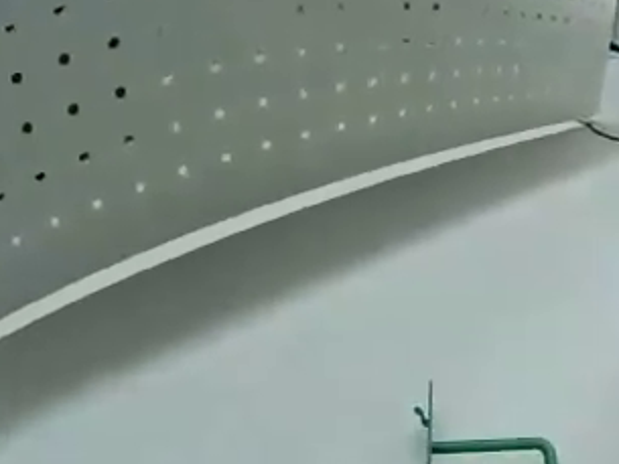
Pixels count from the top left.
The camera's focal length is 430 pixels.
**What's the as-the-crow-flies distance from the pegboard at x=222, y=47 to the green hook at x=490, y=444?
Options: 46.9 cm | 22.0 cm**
22.0 cm

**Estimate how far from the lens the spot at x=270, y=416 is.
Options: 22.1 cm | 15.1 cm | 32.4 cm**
15.1 cm

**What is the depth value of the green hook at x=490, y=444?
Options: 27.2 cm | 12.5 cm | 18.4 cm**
12.5 cm

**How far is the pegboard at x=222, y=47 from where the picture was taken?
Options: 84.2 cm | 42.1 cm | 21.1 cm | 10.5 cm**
21.1 cm

